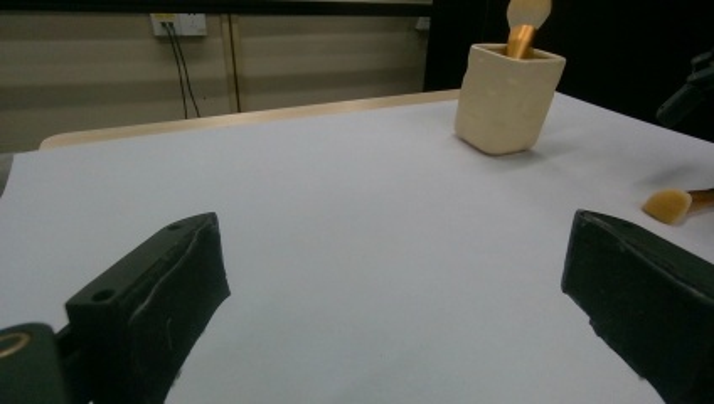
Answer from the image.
If the items were listed from top to bottom as they appear in the image, would the gold ferrule @ (521, 36) come after the small brush @ (671, 204)?
A) no
B) yes
A
To keep a tool well away from the cream square ceramic cup @ (509, 85), on which side of the small brush @ (671, 204) should it wait, right or left in the image?
A) right
B) left
A
If you number the objects in this photo along a horizontal line so that the cream square ceramic cup @ (509, 85) gets a larger number than the small brush @ (671, 204), do you start counting from the right or left?
A) left
B) right
B
